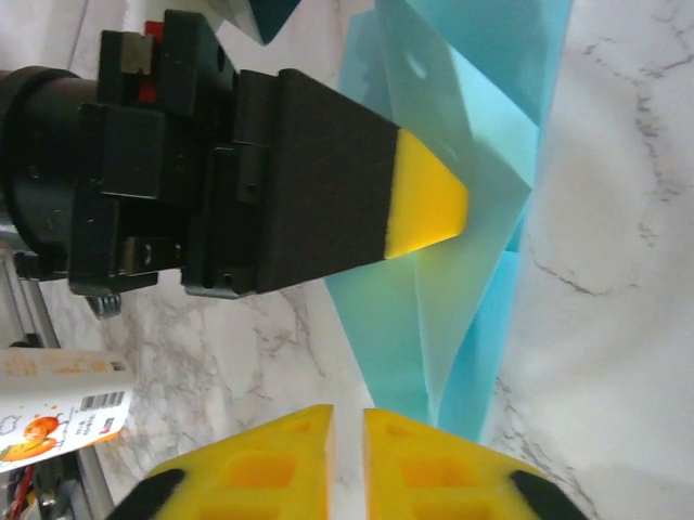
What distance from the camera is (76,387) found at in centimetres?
26.5

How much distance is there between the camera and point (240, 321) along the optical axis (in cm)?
22.7

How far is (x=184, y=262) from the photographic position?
12.4cm

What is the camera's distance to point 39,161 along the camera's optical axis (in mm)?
110

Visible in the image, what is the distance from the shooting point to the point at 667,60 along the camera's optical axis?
114 mm

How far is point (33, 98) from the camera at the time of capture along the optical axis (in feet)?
0.368

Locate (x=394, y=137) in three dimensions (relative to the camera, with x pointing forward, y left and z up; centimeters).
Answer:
(11.2, -1.2, 3.3)

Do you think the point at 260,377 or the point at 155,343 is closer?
the point at 260,377

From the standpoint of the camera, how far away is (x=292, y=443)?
2.87 inches

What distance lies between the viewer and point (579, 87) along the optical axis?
128mm

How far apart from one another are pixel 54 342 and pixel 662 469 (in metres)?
0.491

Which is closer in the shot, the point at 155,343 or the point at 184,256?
the point at 184,256

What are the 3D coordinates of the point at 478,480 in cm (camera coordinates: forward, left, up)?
(6.3, -1.9, -3.2)

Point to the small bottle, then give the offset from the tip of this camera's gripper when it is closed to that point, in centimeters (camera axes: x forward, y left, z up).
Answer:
(54, 416), offset (16.3, 17.8, -5.7)

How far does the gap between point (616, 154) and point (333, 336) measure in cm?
12.1

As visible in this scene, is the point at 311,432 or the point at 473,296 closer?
the point at 311,432

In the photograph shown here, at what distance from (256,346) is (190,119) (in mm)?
140

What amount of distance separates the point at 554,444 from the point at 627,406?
0.075 feet
